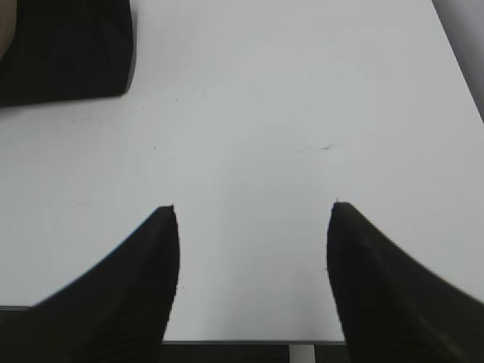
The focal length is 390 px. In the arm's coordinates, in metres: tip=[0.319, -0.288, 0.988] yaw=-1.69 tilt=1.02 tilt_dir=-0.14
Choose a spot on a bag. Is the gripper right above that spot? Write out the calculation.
Bag: pixel (64, 40)
Where the gripper would land: (241, 351)
Error right in the image ≈ -0.167 m
Error up in the image ≈ 0.254 m
Image right, in the arm's axes = (cos(yaw), sin(yaw)) = (cos(-1.69), sin(-1.69)) = (-0.119, -0.993)
Image up, in the arm's axes = (-sin(yaw), cos(yaw)) = (0.993, -0.119)
Move = error right × image right + error up × image up = -0.167 × (-0.119, -0.993) + 0.254 × (0.993, -0.119) = (0.272, 0.136) m
New position = tip + move = (0.319, -0.288) + (0.272, 0.136) = (0.591, -0.152) m
Distance to move = √(0.272² + 0.136²) = 0.304 m
Lined up (within 0.02 m)? 0.304 ≥ 0.02, so no
